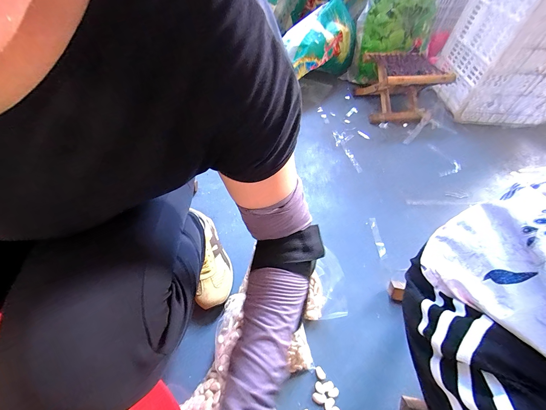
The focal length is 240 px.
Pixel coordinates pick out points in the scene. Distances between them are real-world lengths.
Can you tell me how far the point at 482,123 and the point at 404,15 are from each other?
0.534m

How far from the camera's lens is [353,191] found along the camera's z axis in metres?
0.804

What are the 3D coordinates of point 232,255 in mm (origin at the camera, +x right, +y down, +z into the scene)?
(-107, 132, 641)

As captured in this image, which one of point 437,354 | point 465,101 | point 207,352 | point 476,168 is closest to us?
point 437,354

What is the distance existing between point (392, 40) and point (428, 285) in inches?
42.81

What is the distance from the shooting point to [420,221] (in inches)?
28.37

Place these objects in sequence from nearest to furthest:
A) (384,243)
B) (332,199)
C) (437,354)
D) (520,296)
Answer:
(520,296) < (437,354) < (384,243) < (332,199)

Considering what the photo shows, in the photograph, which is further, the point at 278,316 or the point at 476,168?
the point at 476,168

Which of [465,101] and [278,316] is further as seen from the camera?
[465,101]

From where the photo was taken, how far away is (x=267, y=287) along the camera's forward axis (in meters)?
0.311

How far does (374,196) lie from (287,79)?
2.237ft

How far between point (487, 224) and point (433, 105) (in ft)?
3.687

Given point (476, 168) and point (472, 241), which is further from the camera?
point (476, 168)

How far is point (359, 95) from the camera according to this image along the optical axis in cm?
114.4

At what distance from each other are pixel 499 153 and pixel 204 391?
1228 mm

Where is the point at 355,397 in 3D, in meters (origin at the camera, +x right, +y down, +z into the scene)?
(0.157, 0.365, 0.465)

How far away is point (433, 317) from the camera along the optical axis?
0.905 feet

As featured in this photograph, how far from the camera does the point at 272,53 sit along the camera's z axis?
18.1cm

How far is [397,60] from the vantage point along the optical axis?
3.239 ft

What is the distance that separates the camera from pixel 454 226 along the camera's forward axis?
1.061ft

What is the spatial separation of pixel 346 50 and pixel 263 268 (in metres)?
1.159

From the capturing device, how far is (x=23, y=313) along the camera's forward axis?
0.621 feet

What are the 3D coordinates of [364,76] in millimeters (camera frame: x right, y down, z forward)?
(430, -604, 1150)
